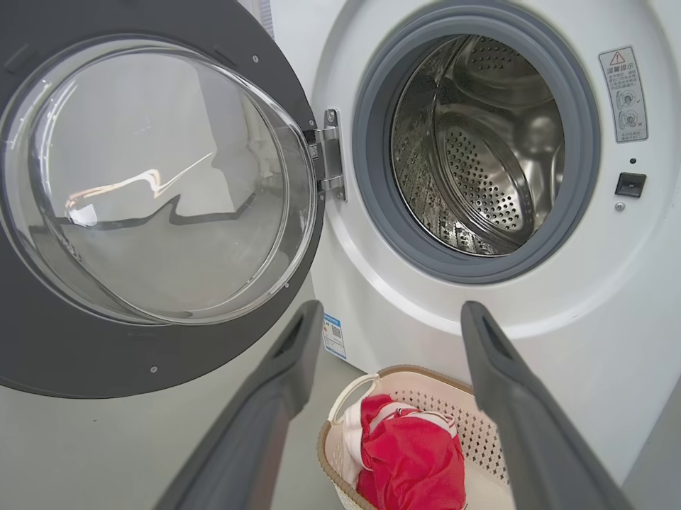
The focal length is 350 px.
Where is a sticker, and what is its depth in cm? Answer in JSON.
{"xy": [618, 61], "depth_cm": 30.5}
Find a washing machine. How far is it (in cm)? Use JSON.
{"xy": [502, 154], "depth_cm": 76.3}
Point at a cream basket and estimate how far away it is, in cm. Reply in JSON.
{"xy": [417, 387], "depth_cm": 61.1}
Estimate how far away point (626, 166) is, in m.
0.334
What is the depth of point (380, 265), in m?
0.616
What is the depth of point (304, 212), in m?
0.560
